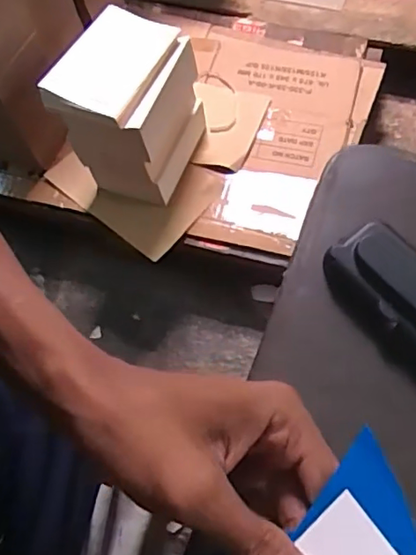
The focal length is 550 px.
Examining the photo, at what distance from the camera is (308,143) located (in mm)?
1173

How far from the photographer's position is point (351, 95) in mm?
1214

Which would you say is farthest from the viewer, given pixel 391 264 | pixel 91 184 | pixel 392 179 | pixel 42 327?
pixel 91 184

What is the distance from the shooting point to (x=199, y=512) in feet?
0.701

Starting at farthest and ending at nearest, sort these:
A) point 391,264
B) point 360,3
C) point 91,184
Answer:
point 360,3 → point 91,184 → point 391,264

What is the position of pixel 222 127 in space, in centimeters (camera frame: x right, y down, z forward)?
(3.3, -33.8, 121.9)

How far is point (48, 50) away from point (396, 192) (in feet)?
3.017

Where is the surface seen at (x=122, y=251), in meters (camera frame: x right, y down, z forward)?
(-0.177, -0.057, 1.183)

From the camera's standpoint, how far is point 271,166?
1161 millimetres

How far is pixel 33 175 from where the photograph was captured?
3.968ft

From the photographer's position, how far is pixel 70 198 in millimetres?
1183

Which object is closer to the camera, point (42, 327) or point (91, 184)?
point (42, 327)

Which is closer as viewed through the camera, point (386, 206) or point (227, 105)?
point (386, 206)

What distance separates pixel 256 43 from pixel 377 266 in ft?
3.886

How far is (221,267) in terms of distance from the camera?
1.134 metres

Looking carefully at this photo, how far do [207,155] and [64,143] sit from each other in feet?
0.968

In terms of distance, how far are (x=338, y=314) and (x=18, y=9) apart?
93.8 centimetres

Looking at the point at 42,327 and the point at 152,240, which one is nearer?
the point at 42,327

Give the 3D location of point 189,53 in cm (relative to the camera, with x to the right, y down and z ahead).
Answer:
(-3.6, -42.0, 100.9)

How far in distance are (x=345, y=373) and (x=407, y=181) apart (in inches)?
5.50

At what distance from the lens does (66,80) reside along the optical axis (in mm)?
946

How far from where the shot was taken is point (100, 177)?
1.160 metres

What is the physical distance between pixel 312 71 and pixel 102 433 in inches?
46.95
